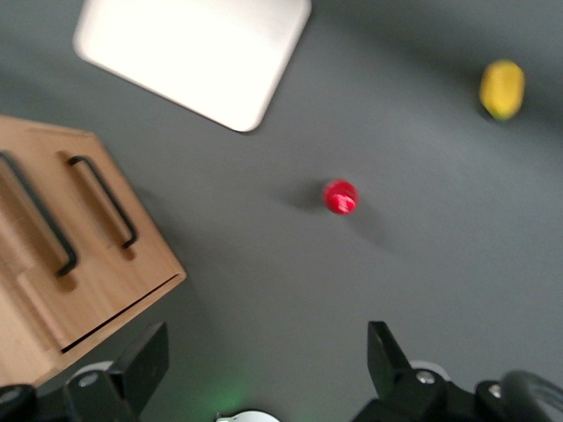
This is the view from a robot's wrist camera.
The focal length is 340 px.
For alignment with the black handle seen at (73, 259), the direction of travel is left.
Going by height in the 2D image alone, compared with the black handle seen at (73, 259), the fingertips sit lower.
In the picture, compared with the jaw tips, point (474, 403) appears lower.
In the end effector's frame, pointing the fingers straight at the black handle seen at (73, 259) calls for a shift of 24.7 cm to the left and 3.7 cm down.
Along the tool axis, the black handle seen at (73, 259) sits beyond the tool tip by 24.5 cm.
